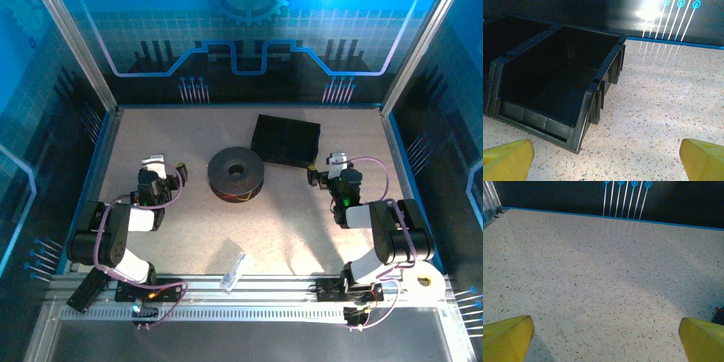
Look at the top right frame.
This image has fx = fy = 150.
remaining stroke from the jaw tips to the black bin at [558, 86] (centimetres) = 16
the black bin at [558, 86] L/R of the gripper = left
